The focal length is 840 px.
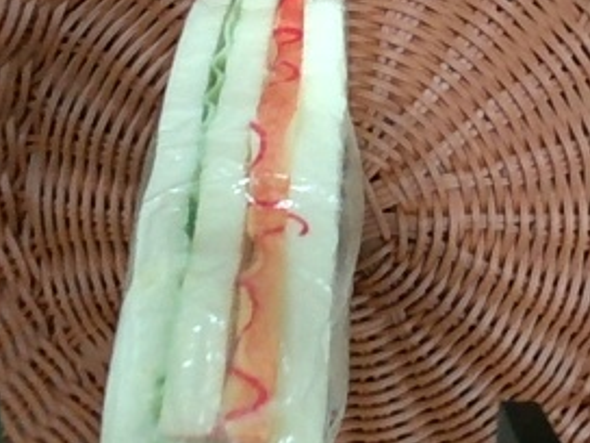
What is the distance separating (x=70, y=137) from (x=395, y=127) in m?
0.110

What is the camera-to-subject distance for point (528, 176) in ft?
0.889

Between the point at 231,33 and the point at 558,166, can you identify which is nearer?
the point at 231,33

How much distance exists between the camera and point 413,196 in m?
0.277

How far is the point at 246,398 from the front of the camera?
18.6cm

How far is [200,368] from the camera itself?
0.615 feet

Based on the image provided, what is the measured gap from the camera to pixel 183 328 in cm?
19.1

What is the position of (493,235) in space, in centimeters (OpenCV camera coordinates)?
(6.6, 0.4, 27.7)

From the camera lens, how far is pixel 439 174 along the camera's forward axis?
0.902 ft

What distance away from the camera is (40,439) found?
0.962ft

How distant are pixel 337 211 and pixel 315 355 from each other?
1.46 inches

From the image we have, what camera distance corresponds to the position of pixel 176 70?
235 millimetres

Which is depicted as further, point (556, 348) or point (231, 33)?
point (556, 348)

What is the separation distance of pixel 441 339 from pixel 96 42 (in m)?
0.154

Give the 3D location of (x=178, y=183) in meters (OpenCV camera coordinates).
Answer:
(-0.029, -0.010, 0.213)

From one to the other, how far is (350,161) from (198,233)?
0.163 feet

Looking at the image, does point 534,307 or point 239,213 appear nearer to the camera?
point 239,213
